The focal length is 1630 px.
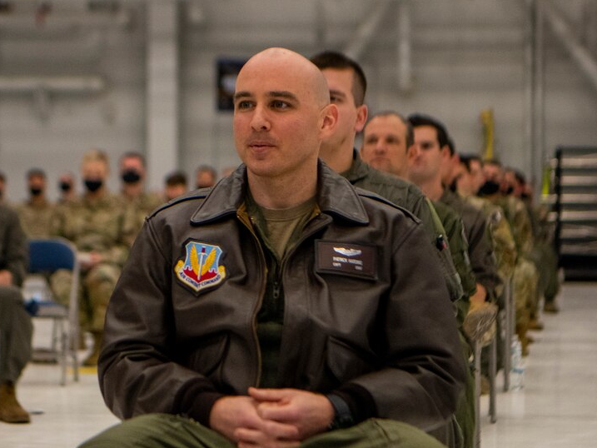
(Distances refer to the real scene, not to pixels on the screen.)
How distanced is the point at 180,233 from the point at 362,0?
1983 cm

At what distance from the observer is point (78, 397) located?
390 inches

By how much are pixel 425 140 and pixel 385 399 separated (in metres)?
4.01

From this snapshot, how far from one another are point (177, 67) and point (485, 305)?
16193mm

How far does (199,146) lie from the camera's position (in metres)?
22.9

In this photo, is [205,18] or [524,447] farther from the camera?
[205,18]

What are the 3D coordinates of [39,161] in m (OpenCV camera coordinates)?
(-3.60, -0.87, 22.59)

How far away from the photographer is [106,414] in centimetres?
886

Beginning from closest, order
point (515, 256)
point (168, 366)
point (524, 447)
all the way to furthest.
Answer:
1. point (168, 366)
2. point (524, 447)
3. point (515, 256)

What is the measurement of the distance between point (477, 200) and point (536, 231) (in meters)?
6.87

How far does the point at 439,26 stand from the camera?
75.0 ft

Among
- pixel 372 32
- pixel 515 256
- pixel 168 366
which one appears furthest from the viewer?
pixel 372 32

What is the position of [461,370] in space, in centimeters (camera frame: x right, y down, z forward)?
(30, 27, 304)

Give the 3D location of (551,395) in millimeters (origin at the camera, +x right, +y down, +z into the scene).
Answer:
(1520, 1037, 9865)

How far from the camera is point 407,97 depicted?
22.6 meters

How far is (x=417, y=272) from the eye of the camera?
3.04 metres

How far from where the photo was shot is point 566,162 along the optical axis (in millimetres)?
22828

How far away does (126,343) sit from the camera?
299 cm

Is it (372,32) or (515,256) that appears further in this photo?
(372,32)

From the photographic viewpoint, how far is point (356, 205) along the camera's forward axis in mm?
3090

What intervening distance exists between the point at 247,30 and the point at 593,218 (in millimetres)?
5488

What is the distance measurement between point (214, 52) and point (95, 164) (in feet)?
28.6

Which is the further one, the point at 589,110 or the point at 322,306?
the point at 589,110
